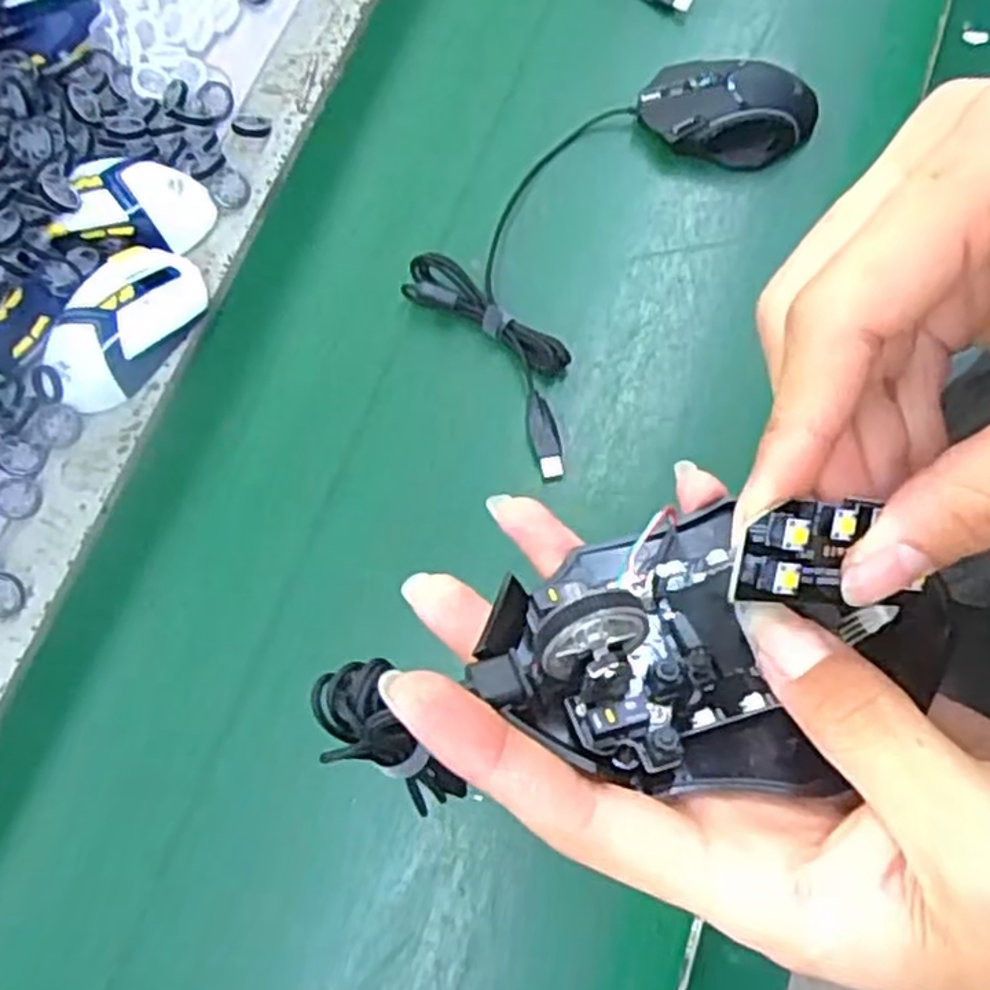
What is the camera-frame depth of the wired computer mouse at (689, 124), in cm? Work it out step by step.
Edges: (805, 81), (532, 455)
Physical size parallel to the image plane ≈ 30.2 cm
Size in the image = √((805 - 532)² + (455 - 81)²) = 463 px
Focal length ≈ 890 px
Distance from the camera = focal length × physical size / size in the image = 890 × 30.2 / 463 = 58.1 cm
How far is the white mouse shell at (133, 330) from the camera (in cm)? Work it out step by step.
Edges: (187, 258), (60, 403)
Physical size parallel to the image plane ≈ 12.2 cm
Size in the image = √((187 - 60)² + (403 - 258)²) = 193 px
Distance from the camera = focal length × physical size / size in the image = 890 × 12.2 / 193 = 56.3 cm
